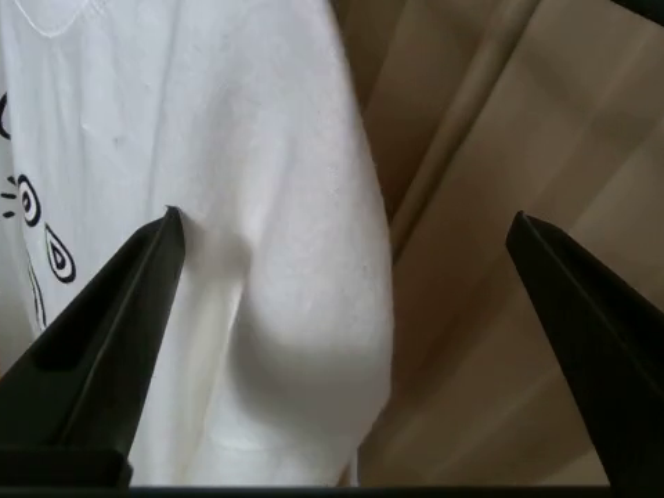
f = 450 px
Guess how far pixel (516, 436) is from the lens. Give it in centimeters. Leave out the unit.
79.7
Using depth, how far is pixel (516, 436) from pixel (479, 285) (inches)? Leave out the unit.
11.3
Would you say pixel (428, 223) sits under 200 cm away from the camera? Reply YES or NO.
YES
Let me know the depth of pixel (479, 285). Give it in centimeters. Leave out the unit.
76.0
